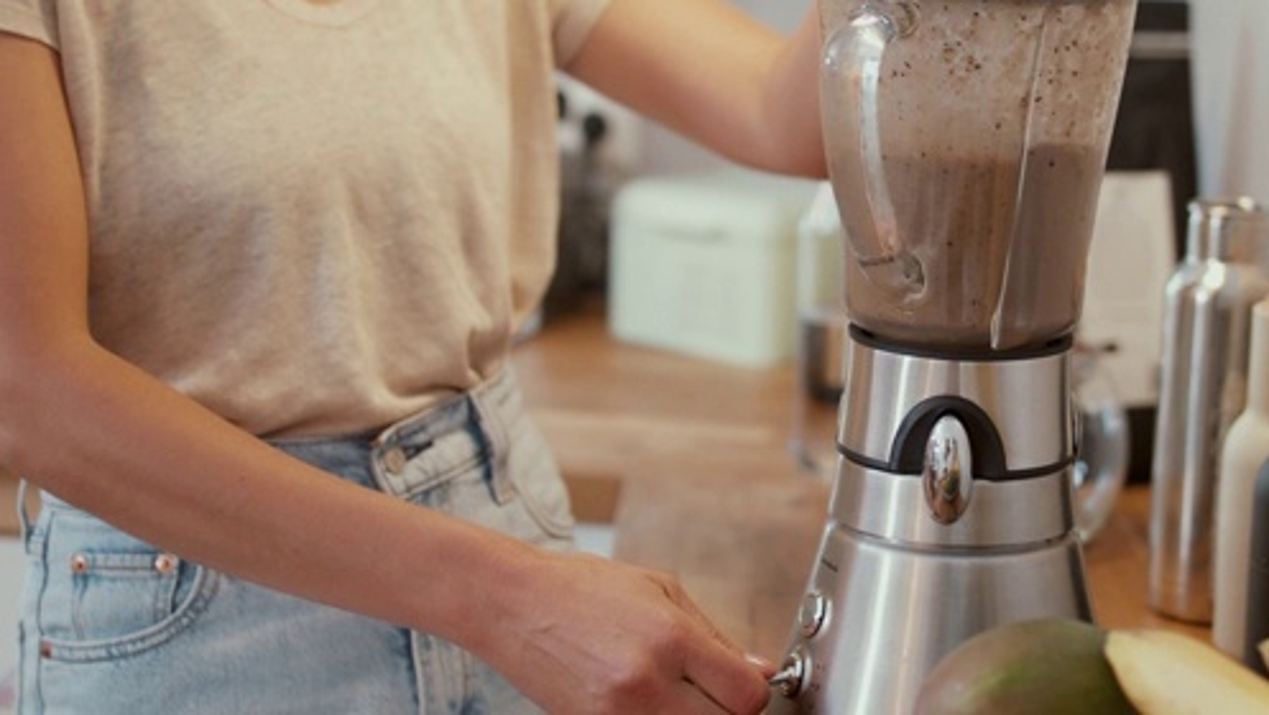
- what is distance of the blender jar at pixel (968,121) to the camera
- Roughly 5 ft.
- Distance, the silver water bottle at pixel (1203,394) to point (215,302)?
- ~2 ft
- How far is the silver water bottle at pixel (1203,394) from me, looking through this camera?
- The depth is 6 ft.
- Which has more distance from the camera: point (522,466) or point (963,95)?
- point (522,466)
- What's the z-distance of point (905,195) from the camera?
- Approximately 5 ft.
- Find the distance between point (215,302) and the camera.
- Estimated at 6 ft.
